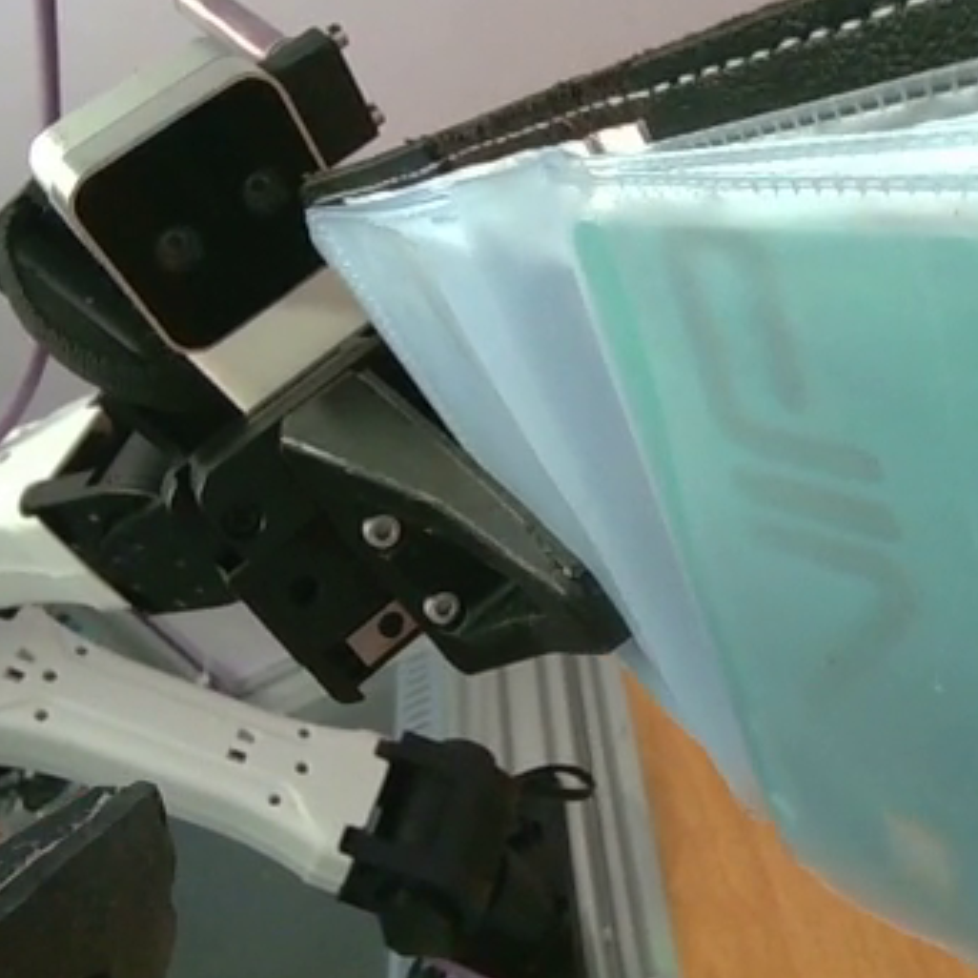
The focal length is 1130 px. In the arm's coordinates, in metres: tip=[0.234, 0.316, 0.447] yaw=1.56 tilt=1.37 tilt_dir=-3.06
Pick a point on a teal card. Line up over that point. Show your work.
Teal card: pixel (902, 516)
Where the gripper would land: below the picture
Offset right in the picture ≈ 0.031 m
Offset up in the picture ≈ 0.020 m
Picture right, in the arm's axes = (cos(yaw), sin(yaw)) = (cos(1.56), sin(1.56)) = (0.011, 1.000)
Picture up, in the arm's axes = (-sin(yaw), cos(yaw)) = (-1.000, 0.011)
Move = offset right × picture right + offset up × picture up = 0.031 × (0.011, 1.000) + 0.020 × (-1.000, 0.011) = (-0.020, 0.031) m
New position = tip + move = (0.234, 0.316) + (-0.020, 0.031) = (0.214, 0.347) m
Distance to move = √((-0.020)² + 0.031²) = 0.037 m
Lined up before moving (within 0.02 m)? 0.037 ≥ 0.02, so no
